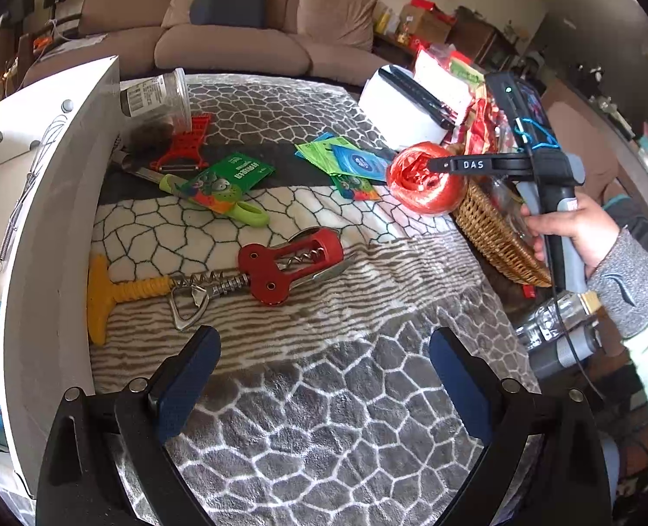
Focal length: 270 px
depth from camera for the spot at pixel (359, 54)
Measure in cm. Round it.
Roughly 106 centimetres.
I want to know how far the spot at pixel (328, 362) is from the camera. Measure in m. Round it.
0.20 metres, roughly.
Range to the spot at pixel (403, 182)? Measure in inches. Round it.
Maybe 12 inches.
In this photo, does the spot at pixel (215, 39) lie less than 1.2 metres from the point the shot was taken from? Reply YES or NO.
YES
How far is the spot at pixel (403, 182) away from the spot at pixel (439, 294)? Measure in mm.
Close to 138 millimetres.
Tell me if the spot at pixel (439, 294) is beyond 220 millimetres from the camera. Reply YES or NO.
YES
